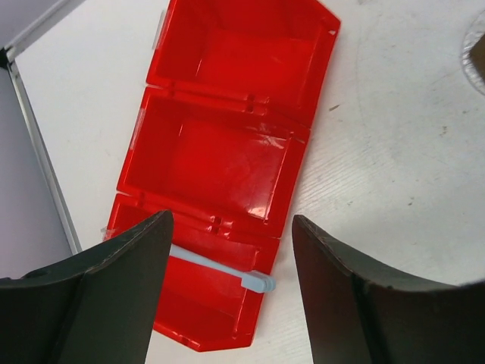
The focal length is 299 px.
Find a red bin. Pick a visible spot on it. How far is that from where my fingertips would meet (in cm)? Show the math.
Where the fingertips would meet: pixel (230, 219), depth ≈ 14.9 cm
Red bin: pixel (242, 69), depth ≈ 36.9 cm
Ahead = object depth - fingertip depth = 36.9 - 14.9 = 22.0 cm
Right of the fingertips ≈ 0.7 cm
Down from the fingertips ≈ -16.1 cm
Distance = sqrt(ahead^2 + right^2 + down^2) = sqrt(22.0^2 + 0.7^2 + (-16.1)^2) = 27.3 cm
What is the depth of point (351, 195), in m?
0.324
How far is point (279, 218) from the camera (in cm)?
30.4
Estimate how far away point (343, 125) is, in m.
0.332
